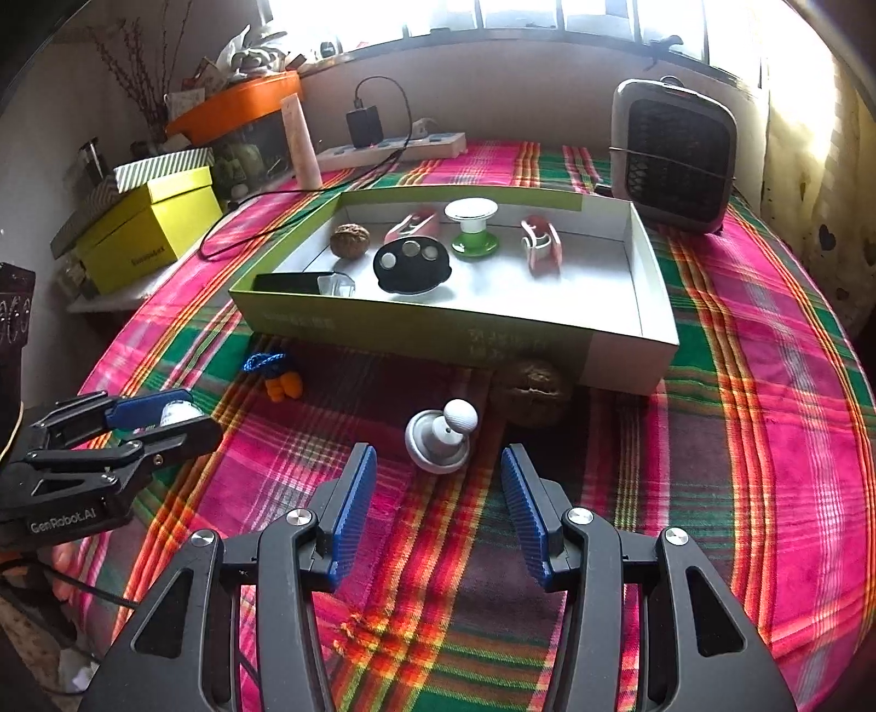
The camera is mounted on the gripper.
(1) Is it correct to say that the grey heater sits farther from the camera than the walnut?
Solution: yes
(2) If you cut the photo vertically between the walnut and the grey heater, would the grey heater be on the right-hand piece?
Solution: yes
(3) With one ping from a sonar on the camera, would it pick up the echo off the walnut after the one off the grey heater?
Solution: no
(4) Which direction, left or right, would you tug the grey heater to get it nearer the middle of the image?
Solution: left
